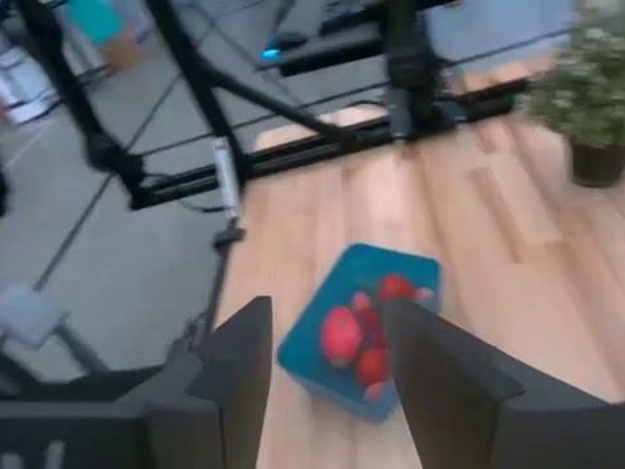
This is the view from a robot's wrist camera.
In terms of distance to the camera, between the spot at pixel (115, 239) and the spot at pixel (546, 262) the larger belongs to the spot at pixel (115, 239).
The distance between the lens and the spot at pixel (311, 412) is 46.5 centimeters.
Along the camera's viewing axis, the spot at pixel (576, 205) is 55.5 centimeters out.
